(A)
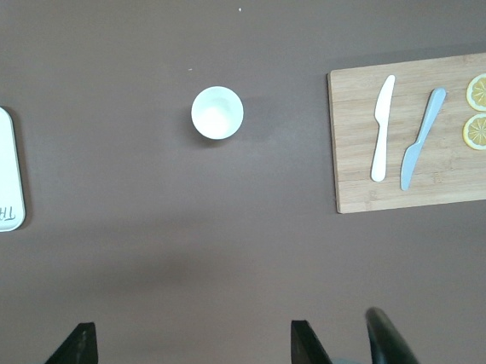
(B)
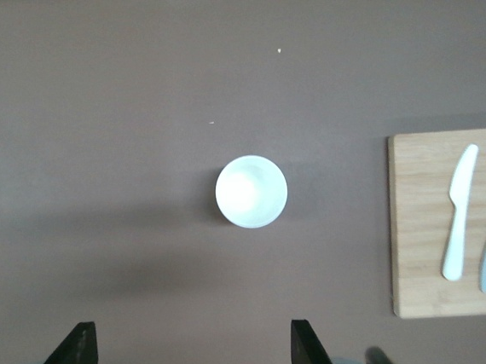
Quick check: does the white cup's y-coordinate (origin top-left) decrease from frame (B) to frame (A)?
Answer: yes
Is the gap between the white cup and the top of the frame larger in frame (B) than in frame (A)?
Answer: yes
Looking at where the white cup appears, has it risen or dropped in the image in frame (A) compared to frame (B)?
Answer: risen
